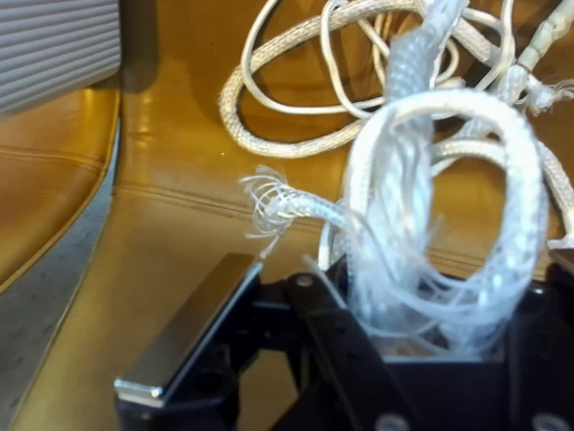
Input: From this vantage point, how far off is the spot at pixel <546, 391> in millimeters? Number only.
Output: 76
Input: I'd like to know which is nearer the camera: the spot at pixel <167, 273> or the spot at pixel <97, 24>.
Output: spot at pixel <97, 24>
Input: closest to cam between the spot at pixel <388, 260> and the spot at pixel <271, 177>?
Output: spot at pixel <388, 260>
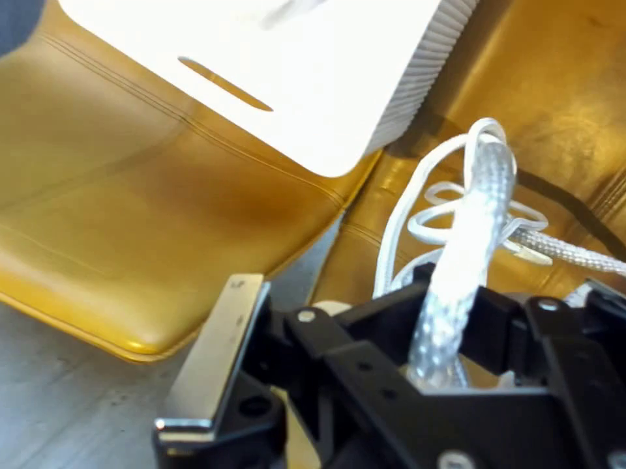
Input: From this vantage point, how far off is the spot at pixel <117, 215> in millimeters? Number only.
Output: 423
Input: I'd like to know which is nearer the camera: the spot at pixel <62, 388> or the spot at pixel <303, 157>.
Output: spot at pixel <303, 157>
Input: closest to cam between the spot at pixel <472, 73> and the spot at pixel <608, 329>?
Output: spot at pixel <608, 329>
